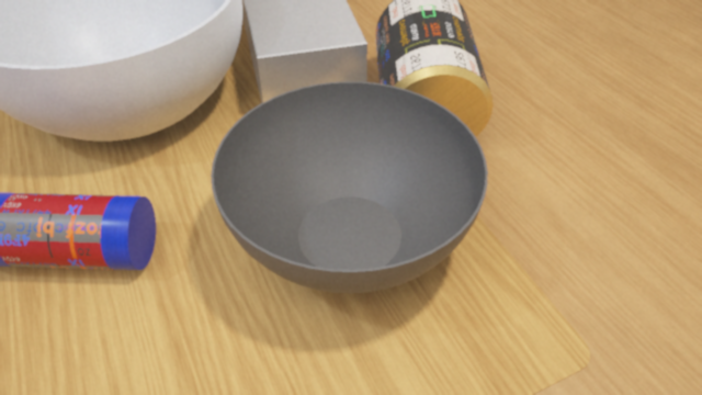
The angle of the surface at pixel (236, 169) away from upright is 23 degrees.
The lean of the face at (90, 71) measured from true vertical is 1 degree.
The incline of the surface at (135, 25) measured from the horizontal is 48 degrees.
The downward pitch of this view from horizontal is 46 degrees.
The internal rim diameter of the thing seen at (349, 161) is 146 millimeters.
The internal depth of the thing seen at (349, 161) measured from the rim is 61 millimeters.
